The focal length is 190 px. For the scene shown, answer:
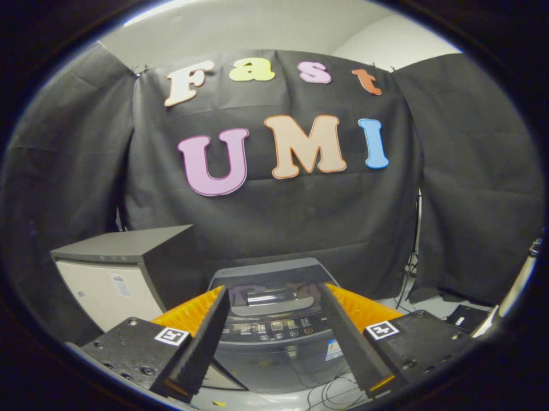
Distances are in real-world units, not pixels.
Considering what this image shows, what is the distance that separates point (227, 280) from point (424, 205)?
1.184 metres

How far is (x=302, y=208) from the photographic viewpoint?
0.762m

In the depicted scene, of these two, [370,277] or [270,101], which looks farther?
[370,277]

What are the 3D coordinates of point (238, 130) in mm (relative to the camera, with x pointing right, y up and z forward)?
(-146, 349, 693)

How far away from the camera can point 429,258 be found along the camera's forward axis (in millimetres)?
873

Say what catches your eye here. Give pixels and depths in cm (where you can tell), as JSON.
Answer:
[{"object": "pale handle", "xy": [275, 309], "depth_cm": 38.7}, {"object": "dark flat box", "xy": [469, 317]}, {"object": "grey top-loading washing machine", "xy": [272, 343], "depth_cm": 27.6}, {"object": "grey box-like cabinet", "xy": [126, 273], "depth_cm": 22.6}, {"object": "slanted pale pole", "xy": [517, 285]}]

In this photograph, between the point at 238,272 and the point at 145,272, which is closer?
the point at 145,272

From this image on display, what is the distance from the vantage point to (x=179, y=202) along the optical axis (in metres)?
0.712

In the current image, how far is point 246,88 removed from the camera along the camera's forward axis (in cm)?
69.1

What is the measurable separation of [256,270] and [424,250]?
1.096 m

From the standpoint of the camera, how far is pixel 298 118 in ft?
2.370

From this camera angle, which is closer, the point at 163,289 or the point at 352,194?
the point at 163,289

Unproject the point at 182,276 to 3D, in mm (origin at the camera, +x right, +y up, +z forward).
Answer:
(-213, -186, 367)

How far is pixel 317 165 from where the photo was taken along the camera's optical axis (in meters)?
0.742

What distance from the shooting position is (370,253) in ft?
2.669

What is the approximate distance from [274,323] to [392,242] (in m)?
0.797

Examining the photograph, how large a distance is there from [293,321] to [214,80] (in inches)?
42.95

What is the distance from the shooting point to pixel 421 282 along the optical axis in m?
0.892
